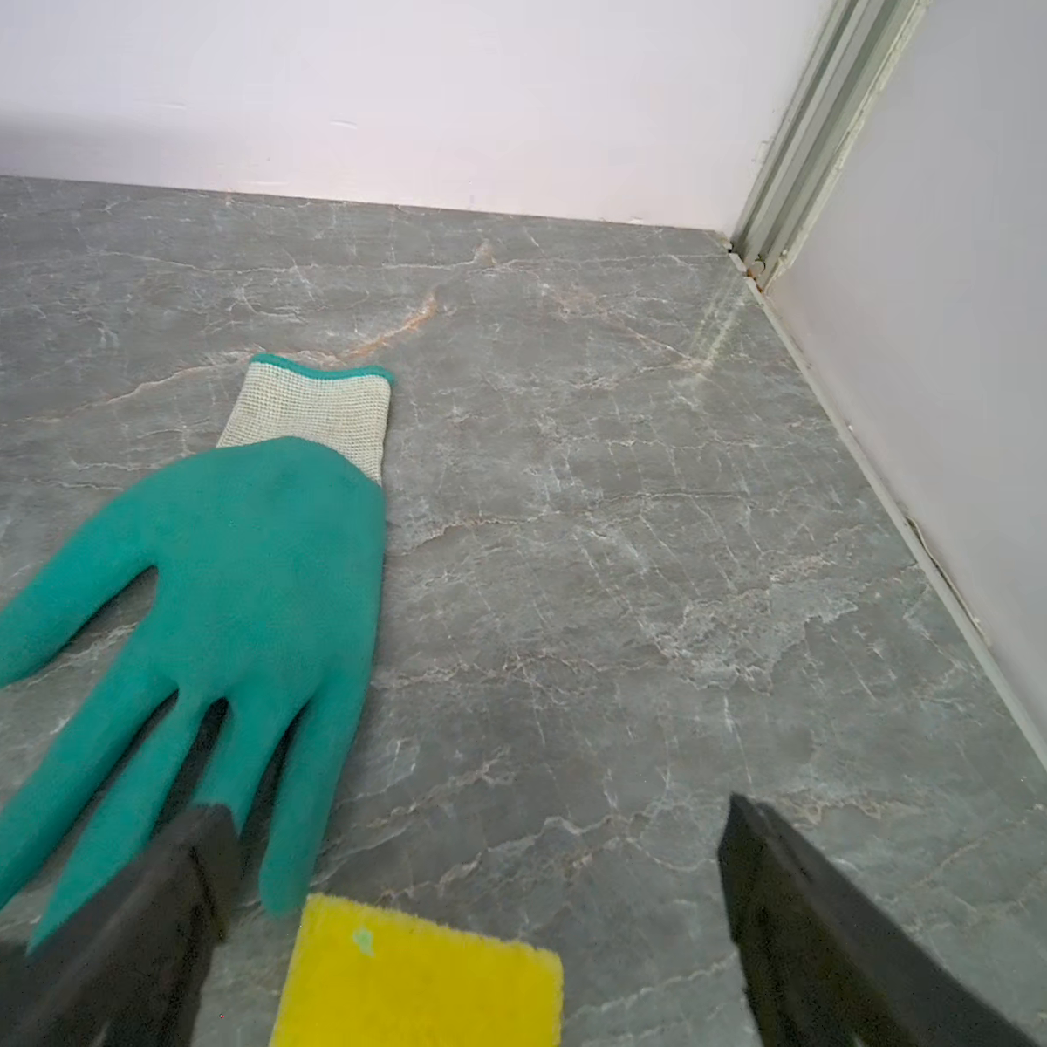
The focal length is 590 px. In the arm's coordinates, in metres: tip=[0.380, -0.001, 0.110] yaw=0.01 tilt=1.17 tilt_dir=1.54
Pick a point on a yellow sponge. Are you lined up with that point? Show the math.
Yellow sponge: pixel (419, 974)
Going straight down, the gripper lands at: (444, 919)
Offset right in the picture ≈ -0.005 m
Offset up in the picture ≈ -0.011 m
Picture right, in the arm's axes = (cos(yaw), sin(yaw)) = (cos(0.01), sin(0.01)) = (1.000, 0.010)
Picture up, in the arm's axes = (-sin(yaw), cos(yaw)) = (-0.010, 1.000)
Move = offset right * picture right + offset up * picture up = -0.005 * (1.000, 0.010) + (-0.011) * (-0.010, 1.000) = (-0.005, -0.011) m
Goal = tip + move = (0.380, -0.001) + (-0.005, -0.011) = (0.375, -0.012) m
Length of the move = sqrt((-0.005)^2 + (-0.011)^2) = 0.012 m
Lined up (within 0.02 m)? 0.012 < 0.02, so yes
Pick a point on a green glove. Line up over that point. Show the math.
Green glove: pixel (247, 616)
Going straight down, the gripper lands at: (444, 919)
Offset right in the picture ≈ -0.067 m
Offset up in the picture ≈ 0.075 m
Picture right, in the arm's axes = (cos(yaw), sin(yaw)) = (cos(0.01), sin(0.01)) = (1.000, 0.010)
Picture up, in the arm's axes = (-sin(yaw), cos(yaw)) = (-0.010, 1.000)
Move = offset right * picture right + offset up * picture up = -0.067 * (1.000, 0.010) + 0.075 * (-0.010, 1.000) = (-0.068, 0.074) m
Goal = tip + move = (0.380, -0.001) + (-0.068, 0.074) = (0.312, 0.073) m
Length of the move = sqrt((-0.068)^2 + 0.074^2) = 0.100 m
Already lined up (within 0.02 m)? 0.100 >= 0.02, so no
